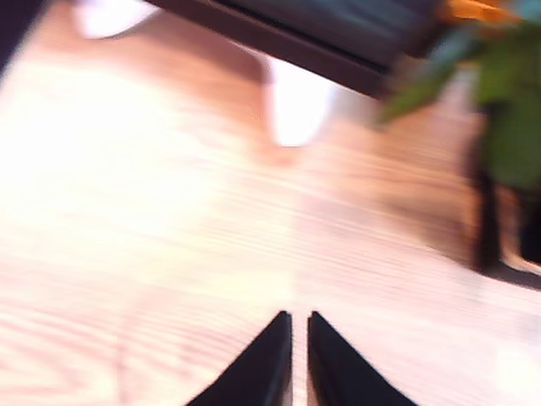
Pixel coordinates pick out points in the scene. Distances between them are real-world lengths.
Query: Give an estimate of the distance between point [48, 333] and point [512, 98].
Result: roughly 0.250 metres
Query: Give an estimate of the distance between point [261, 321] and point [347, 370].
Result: roughly 0.227 metres
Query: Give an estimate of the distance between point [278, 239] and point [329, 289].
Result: roughly 0.042 metres
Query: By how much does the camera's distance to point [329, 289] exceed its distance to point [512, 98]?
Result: roughly 0.078 metres
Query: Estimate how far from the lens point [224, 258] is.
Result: roughly 0.330 metres
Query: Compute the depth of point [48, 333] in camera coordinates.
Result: roughly 0.298 metres
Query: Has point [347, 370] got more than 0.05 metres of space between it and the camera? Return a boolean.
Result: true
